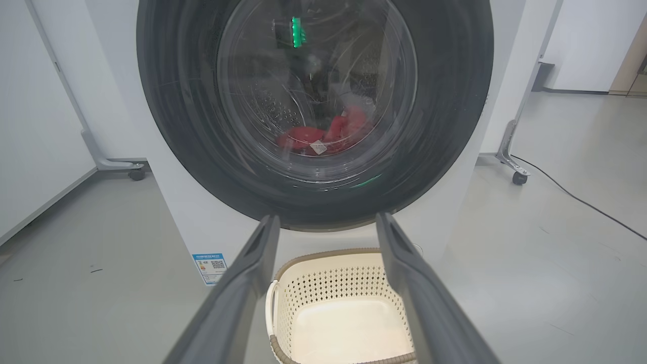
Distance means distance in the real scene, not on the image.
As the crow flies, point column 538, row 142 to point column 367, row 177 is 1509 mm.
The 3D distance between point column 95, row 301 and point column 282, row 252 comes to 467 mm.
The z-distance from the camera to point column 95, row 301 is 548 mm.
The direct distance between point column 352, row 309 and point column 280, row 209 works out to 288 mm.
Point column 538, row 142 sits 1353 mm from the camera.
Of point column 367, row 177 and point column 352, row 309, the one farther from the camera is point column 352, row 309.
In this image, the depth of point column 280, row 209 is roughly 404 mm.
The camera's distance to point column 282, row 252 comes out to 500 mm.
